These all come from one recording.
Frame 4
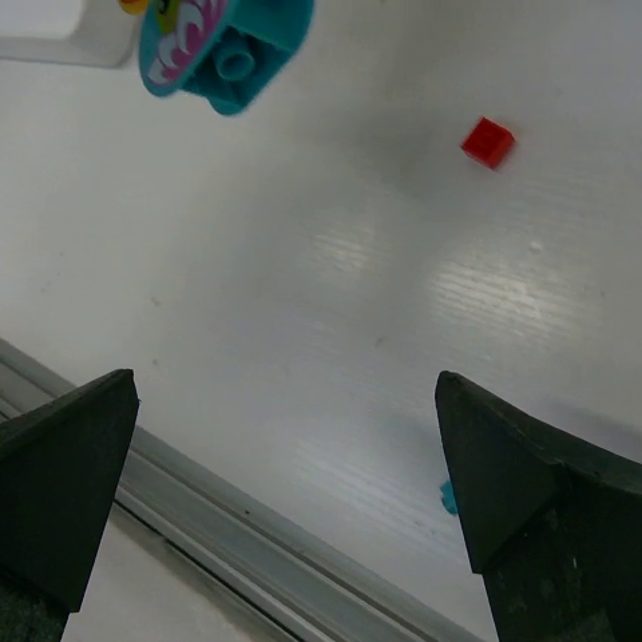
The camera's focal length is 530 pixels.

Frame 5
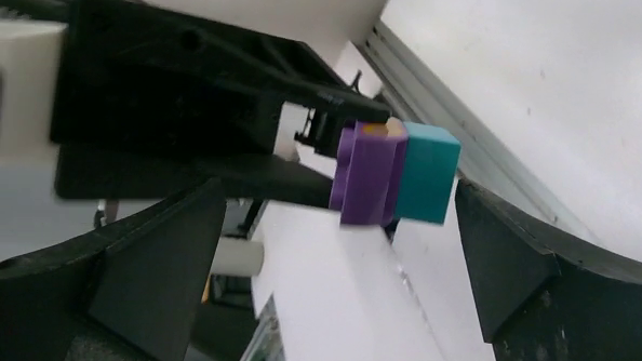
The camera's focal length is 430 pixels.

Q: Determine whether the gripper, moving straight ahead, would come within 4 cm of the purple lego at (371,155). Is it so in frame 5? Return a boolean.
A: true
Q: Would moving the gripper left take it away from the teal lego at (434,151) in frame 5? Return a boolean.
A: true
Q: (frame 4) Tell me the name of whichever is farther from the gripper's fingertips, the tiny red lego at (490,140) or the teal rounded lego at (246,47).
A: the tiny red lego
